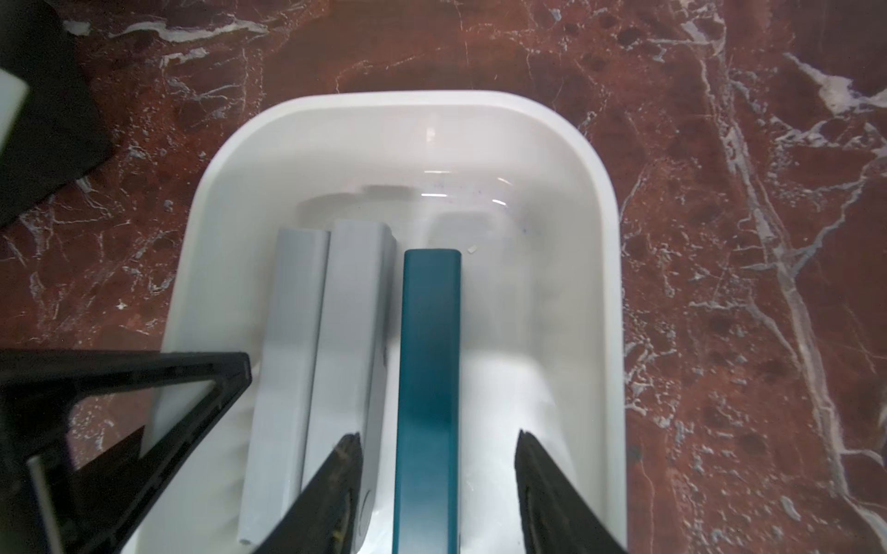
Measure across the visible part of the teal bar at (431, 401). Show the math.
Physical span ≈ 2.6 cm
Edge pixels: (398, 401), (458, 402)
Apparent span = √((458 − 398)² + (402 − 401)²) = 60 px
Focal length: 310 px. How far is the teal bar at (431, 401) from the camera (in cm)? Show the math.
Depth = focal length × physical span / apparent span = 310 × 2.6 / 60 = 13.4 cm
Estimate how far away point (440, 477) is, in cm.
13.0
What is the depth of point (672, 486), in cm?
14.9
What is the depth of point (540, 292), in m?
0.169
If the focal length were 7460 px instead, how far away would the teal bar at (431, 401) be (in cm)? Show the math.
Depth = focal length × physical span / apparent span = 7460 × 2.6 / 60 = 323.3 cm
